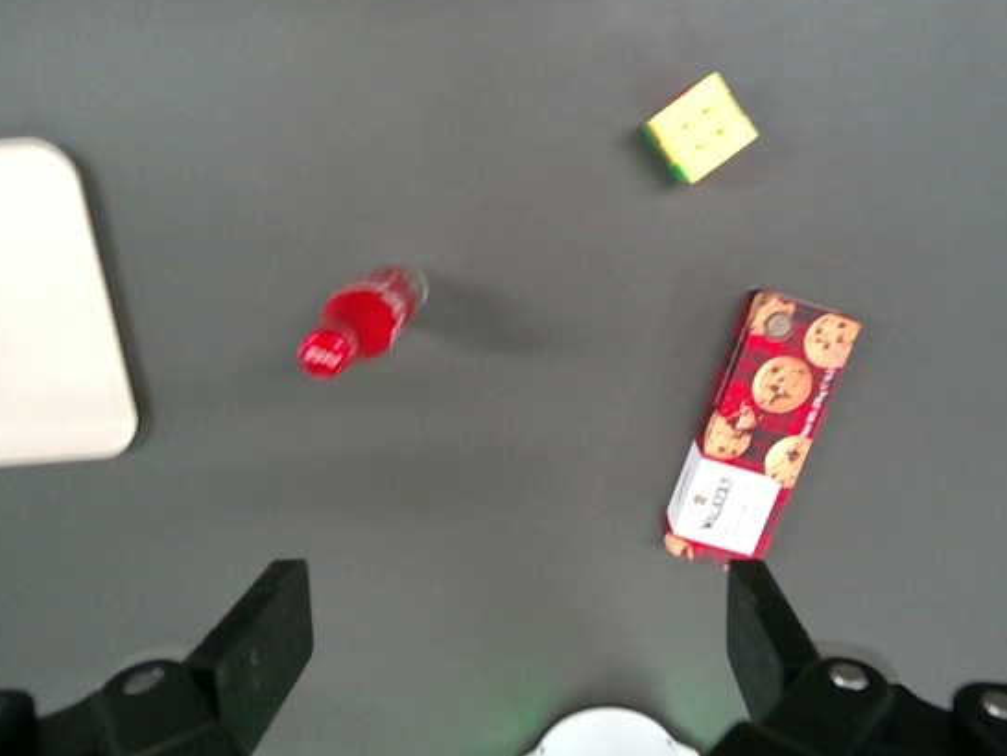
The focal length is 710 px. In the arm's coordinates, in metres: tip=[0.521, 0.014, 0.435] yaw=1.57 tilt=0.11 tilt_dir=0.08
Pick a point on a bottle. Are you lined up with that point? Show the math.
Bottle: pixel (366, 318)
Where the gripper would land: (541, 263)
Gap right in the image ≈ -0.113 m
Gap up in the image ≈ -0.013 m
Image right, in the arm's axes = (cos(yaw), sin(yaw)) = (cos(1.57), sin(1.57)) = (0.001, 1.000)
Image up, in the arm's axes = (-sin(yaw), cos(yaw)) = (-1.000, 0.001)
Move = gap right · image right + gap up · image up = -0.113 · (0.001, 1.000) + (-0.013) · (-1.000, 0.001) = (0.013, -0.113) m
New position = tip + move = (0.521, 0.014) + (0.013, -0.113) = (0.534, -0.099) m
Length of the move = √(0.013² + (-0.113)²) = 0.114 m
Lined up (within 0.02 m)? 0.114 ≥ 0.02, so no
